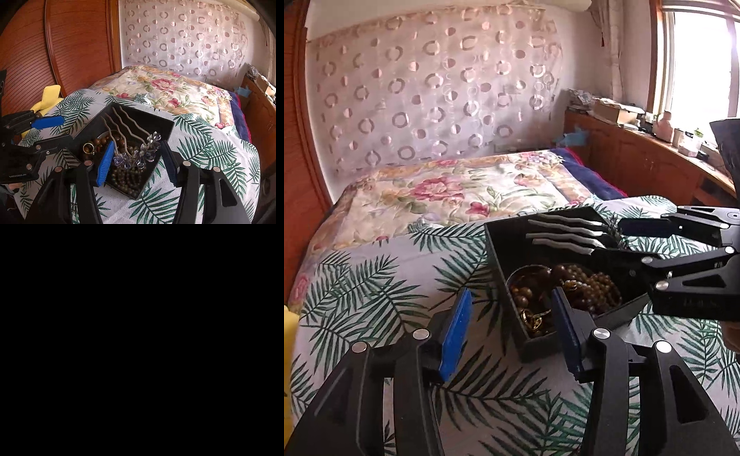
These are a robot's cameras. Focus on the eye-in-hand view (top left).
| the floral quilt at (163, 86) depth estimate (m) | 0.946 |
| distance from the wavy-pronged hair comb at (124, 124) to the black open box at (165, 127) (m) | 0.080 |
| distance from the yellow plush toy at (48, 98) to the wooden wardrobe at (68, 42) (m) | 0.527 |
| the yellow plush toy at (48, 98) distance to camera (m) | 0.432 |
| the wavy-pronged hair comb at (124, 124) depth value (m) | 0.204 |
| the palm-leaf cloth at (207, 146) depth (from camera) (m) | 0.183 |
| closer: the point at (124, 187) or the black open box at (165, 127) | point at (124, 187) |
